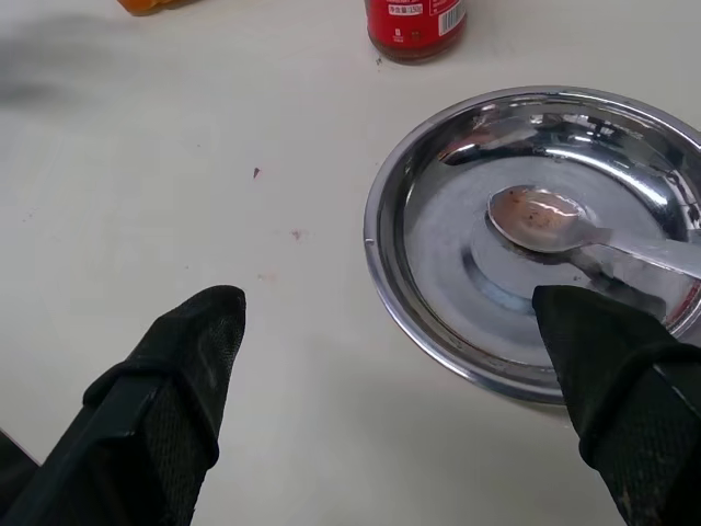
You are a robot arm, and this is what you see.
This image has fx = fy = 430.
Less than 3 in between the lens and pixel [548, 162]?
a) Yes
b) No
b
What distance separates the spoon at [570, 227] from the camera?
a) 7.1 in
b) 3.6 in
a
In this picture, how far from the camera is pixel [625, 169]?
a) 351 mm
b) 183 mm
b
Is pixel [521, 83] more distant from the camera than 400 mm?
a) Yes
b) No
b
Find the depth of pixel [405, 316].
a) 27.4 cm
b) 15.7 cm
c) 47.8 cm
b
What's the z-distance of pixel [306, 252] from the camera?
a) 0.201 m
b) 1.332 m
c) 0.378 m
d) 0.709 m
a
